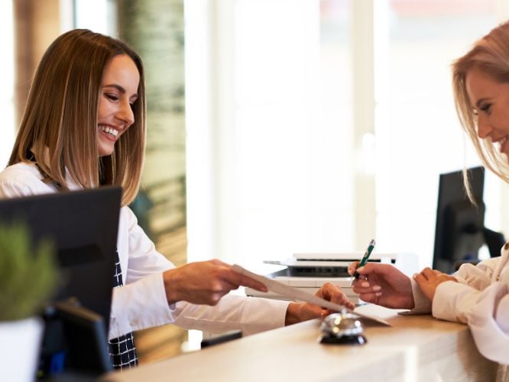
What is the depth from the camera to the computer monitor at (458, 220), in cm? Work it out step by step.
Edges: (460, 170), (452, 272)
Real span across the view ≈ 37.2 cm
Apparent span = √((460 − 452)² + (272 − 170)²) = 102 px
Focal length ≈ 880 px
Distance = focal length × real span ÷ apparent span = 880 × 37.2 ÷ 102 = 320.9 cm
